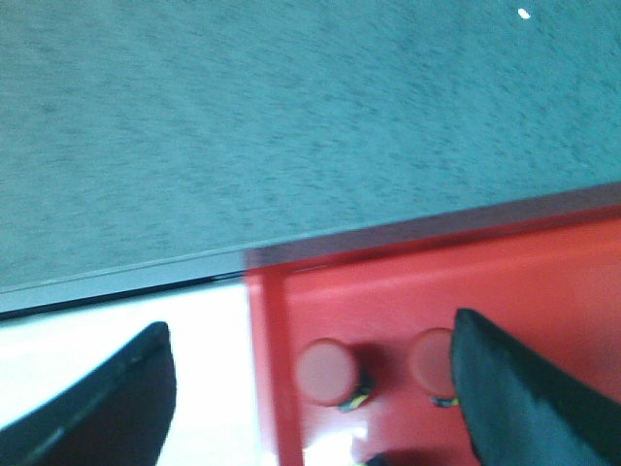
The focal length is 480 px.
the red tray located at [546, 281] distance from fingertips - 272 mm
